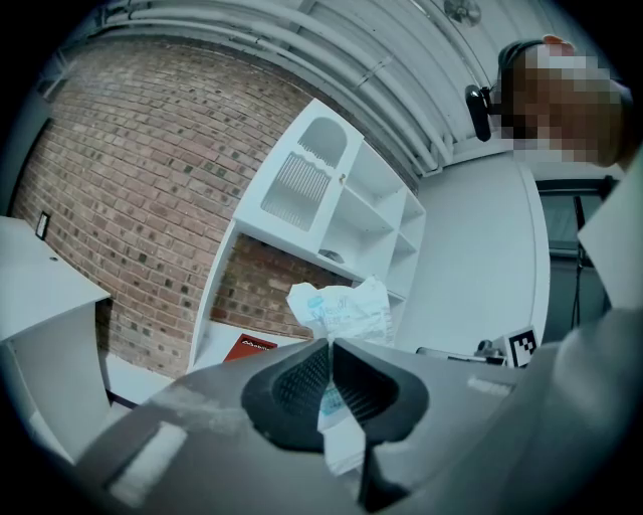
Query: What is the distance between the point at (356, 180) and the point at (304, 175), measured point to point (m)? Reply in plain English.
Result: The Euclidean distance from the point at (356, 180) to the point at (304, 175) measures 0.547 metres.
Query: What is the distance between the point at (359, 168) and the point at (280, 235), measured point to point (m)? Reply in plain English.
Result: The Euclidean distance from the point at (359, 168) to the point at (280, 235) measures 0.689 metres.
Query: What is the distance between the point at (332, 181) and the point at (271, 299), measured point to point (m)? Reply in plain English.
Result: The Euclidean distance from the point at (332, 181) to the point at (271, 299) measures 0.641 metres.
